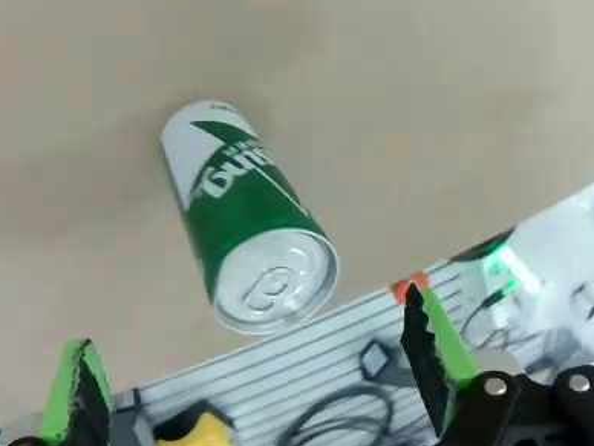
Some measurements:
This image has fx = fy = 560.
In the real world, how wide is the can near column 270, row 265?
Answer:
About 4.6 cm.
Distance of the can near column 270, row 265 from the lens?
Answer:
Estimated at 20.0 cm.
